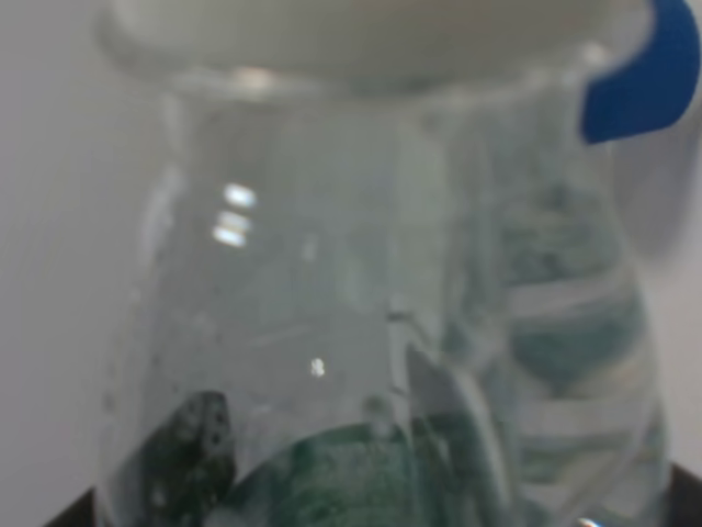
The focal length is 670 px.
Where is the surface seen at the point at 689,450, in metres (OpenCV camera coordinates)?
(0.146, 0.082, 0.289)

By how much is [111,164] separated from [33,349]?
0.283 ft

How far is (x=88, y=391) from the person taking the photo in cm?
27.7

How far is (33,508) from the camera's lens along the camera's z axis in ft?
0.86

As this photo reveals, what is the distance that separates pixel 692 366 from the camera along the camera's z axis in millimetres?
293

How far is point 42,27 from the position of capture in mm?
306

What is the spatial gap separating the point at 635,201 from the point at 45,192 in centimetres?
26.5

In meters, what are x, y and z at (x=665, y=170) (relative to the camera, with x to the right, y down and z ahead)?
(0.141, -0.040, 0.302)

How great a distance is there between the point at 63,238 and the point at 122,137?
5.3cm

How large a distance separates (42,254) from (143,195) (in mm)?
48

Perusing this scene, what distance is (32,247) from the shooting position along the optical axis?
0.28m

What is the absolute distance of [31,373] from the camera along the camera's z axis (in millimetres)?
273

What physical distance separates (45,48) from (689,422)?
329 mm

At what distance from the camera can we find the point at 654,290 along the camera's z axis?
305mm

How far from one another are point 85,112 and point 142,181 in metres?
0.04

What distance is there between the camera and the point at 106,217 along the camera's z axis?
29.5 cm

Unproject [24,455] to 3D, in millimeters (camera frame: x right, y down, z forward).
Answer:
(-129, 77, 266)

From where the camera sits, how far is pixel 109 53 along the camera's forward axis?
0.31 meters
